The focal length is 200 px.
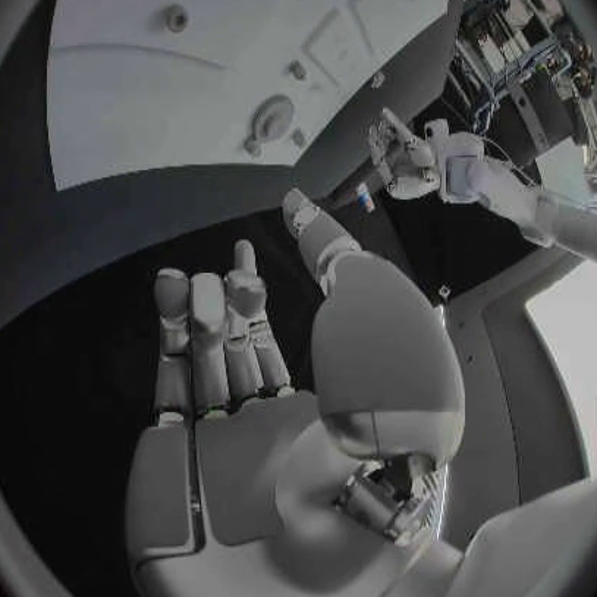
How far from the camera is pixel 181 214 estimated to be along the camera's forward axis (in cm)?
26.4

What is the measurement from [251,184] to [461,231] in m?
3.17

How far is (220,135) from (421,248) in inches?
135.08

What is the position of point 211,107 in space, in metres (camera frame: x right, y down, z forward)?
(-0.085, -0.148, 0.145)

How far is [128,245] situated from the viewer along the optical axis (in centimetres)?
21.9

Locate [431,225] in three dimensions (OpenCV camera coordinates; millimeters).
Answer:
(2095, -881, 2593)

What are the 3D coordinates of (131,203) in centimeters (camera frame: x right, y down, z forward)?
(-19.7, -8.6, 17.0)

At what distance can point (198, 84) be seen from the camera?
0.11m

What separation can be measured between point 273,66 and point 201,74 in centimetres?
7.7

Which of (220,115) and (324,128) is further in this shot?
(324,128)

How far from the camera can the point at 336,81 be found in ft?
0.67

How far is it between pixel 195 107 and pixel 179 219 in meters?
0.17

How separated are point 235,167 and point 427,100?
2.209ft

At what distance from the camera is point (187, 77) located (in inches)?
3.99

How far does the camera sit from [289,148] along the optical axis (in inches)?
12.21

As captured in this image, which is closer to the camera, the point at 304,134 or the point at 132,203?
the point at 132,203

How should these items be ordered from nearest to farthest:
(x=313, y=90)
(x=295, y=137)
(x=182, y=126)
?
(x=182, y=126) → (x=313, y=90) → (x=295, y=137)

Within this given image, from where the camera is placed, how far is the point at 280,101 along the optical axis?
0.18 m

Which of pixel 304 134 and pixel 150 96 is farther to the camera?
pixel 304 134

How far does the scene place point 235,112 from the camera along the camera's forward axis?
0.556 ft

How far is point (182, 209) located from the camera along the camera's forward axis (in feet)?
0.84

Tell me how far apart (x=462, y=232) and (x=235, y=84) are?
129.08 inches

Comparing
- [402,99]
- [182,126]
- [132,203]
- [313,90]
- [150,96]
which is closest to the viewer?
[150,96]
